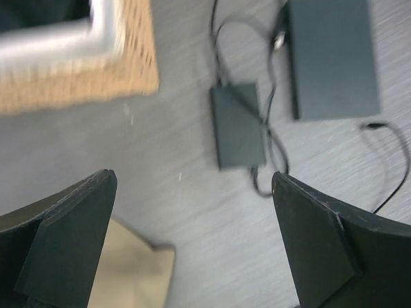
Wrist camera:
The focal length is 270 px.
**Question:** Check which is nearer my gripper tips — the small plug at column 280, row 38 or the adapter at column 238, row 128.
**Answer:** adapter

